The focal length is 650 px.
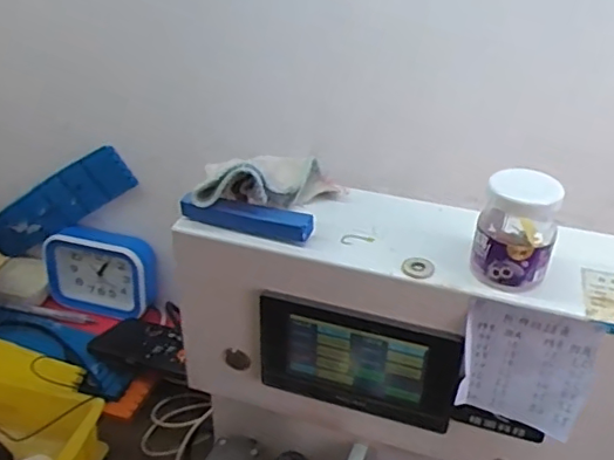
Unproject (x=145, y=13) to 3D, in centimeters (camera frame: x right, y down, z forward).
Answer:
(-26.5, -35.6, 108.1)

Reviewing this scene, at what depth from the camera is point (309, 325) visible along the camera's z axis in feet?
1.459

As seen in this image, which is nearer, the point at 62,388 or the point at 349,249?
the point at 349,249

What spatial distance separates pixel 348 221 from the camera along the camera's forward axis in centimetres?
45.1

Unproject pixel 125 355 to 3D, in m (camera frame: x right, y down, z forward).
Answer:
(-0.215, 0.149, 0.772)

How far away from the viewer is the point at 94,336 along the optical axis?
0.805m

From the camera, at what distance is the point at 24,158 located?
1.122 m

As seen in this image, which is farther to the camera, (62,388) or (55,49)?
(55,49)

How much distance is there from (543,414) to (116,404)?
492 mm

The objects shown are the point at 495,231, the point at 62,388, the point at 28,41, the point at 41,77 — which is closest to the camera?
the point at 495,231

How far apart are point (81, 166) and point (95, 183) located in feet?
0.095

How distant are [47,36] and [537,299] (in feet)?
2.705

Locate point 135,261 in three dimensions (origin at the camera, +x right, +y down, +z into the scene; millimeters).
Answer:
(-217, 40, 825)

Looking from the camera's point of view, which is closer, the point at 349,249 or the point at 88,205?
the point at 349,249

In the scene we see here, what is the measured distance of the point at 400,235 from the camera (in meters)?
0.433

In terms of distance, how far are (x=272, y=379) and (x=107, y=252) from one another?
1.425 ft

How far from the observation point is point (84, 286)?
860 mm

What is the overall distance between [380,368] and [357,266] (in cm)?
7.6

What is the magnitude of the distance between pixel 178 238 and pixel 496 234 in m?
0.211

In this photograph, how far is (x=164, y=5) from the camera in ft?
3.718

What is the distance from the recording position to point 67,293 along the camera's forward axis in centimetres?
86.4

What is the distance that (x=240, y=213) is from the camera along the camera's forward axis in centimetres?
43.6

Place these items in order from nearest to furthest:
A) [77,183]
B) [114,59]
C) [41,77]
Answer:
[77,183]
[41,77]
[114,59]
